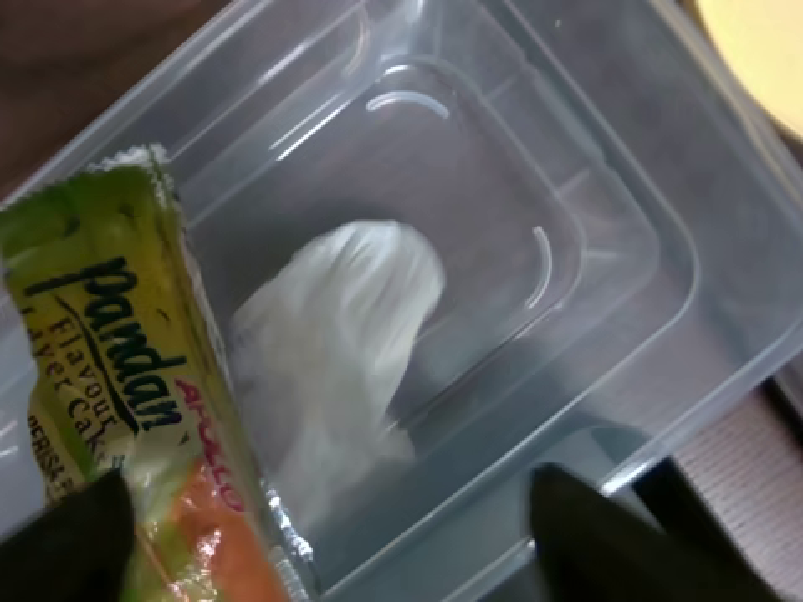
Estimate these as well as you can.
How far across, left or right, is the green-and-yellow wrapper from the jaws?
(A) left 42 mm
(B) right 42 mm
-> (A)
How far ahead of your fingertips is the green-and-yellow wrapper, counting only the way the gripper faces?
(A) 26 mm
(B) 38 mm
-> (A)
